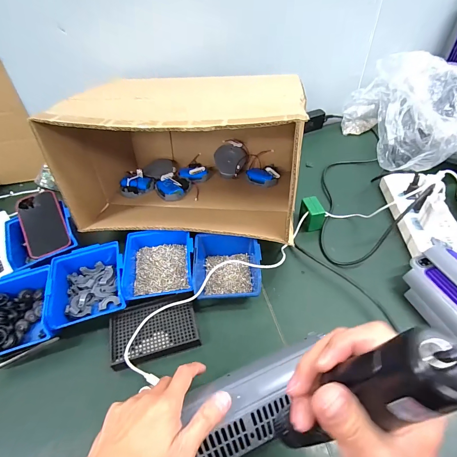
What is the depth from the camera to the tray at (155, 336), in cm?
45.8
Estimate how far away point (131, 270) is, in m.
0.50
